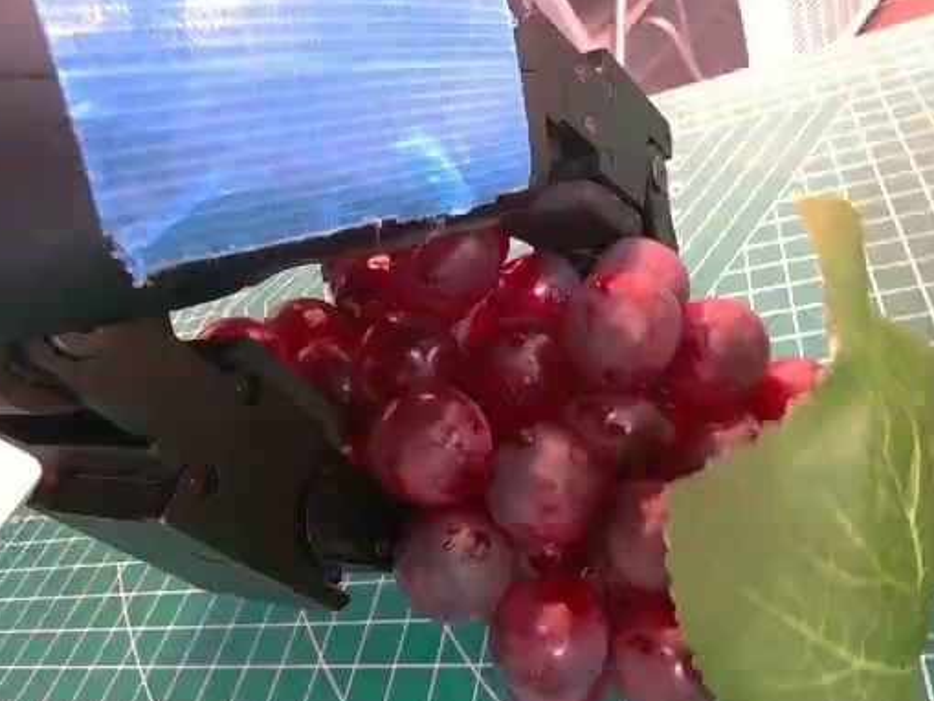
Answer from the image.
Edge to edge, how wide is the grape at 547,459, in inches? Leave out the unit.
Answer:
0.7
